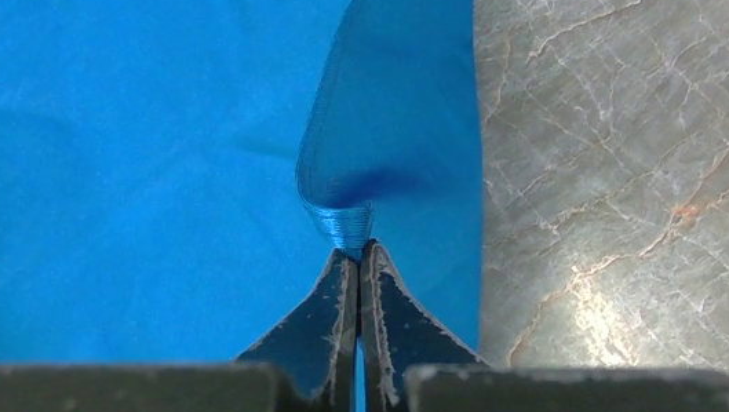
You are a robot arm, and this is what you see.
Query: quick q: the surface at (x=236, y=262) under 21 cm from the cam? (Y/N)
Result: N.
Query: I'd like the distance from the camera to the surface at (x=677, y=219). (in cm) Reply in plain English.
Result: The distance from the camera to the surface at (x=677, y=219) is 26.5 cm.
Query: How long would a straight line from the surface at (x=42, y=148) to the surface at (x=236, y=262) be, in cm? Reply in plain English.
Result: The straight-line distance between the surface at (x=42, y=148) and the surface at (x=236, y=262) is 15.0 cm.
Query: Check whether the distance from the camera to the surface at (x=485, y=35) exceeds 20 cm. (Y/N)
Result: Y.
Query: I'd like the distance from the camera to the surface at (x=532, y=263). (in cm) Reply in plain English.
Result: The depth of the surface at (x=532, y=263) is 28.2 cm.
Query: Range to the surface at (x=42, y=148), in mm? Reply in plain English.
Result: Measured from the camera, the surface at (x=42, y=148) is 366 mm away.
